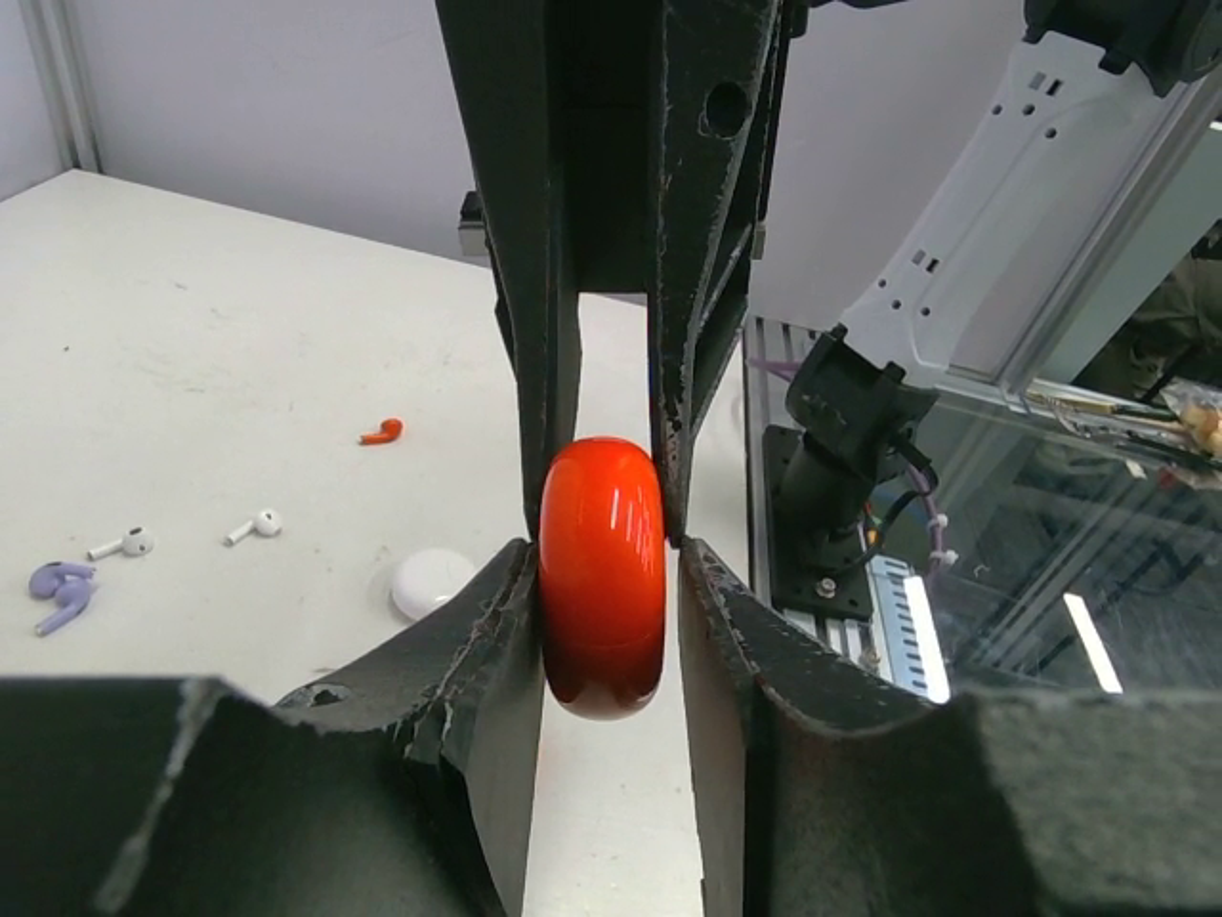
Query: The red disc @ (600, 524): how wide? Measure in cm.
Result: 1.9 centimeters
Query: What would the red disc @ (600, 524) measure tip to tip?
A: 1.8 centimeters
B: 2.8 centimeters
C: 7.5 centimeters
D: 4.6 centimeters
Result: D: 4.6 centimeters
Query: checking depth order, the white earbud @ (264, 524) or the red disc @ (600, 524) nearer the camera?
A: the red disc
B: the white earbud
Result: A: the red disc
